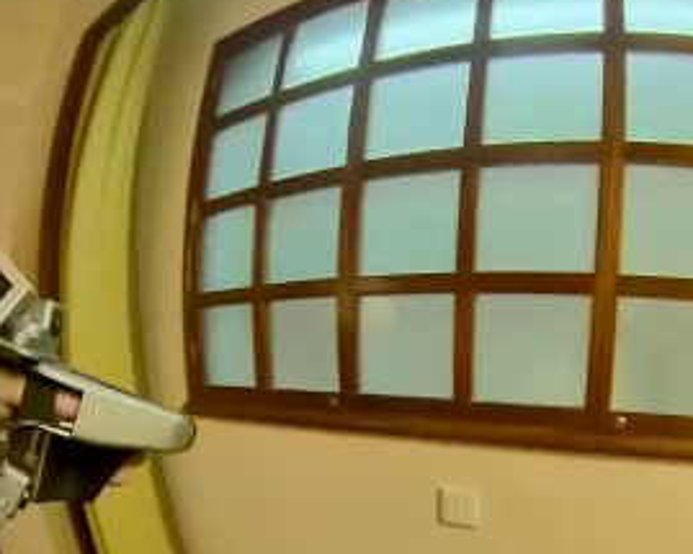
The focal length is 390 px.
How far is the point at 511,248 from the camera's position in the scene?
722 millimetres

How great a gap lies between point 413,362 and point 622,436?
0.456 metres

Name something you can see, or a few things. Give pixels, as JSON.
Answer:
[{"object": "window", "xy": [534, 191]}]

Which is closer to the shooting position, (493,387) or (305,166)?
(493,387)

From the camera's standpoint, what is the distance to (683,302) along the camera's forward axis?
0.516 meters

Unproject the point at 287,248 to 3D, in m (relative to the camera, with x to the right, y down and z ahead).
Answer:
(-0.142, -0.069, 1.050)

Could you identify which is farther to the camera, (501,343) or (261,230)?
(261,230)

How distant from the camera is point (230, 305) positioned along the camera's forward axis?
1.160 meters

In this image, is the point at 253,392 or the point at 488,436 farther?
the point at 253,392

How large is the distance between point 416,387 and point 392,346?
10.2 centimetres

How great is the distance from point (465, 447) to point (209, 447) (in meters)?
0.810

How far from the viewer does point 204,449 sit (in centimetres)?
118.8

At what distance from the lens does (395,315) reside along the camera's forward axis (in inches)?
33.55

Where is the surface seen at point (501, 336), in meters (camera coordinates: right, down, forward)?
(0.286, 0.104, 0.710)

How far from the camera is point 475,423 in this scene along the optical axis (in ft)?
2.311

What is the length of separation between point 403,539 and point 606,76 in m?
1.092

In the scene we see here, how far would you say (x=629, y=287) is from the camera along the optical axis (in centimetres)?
57.8

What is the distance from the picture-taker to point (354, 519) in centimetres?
86.3
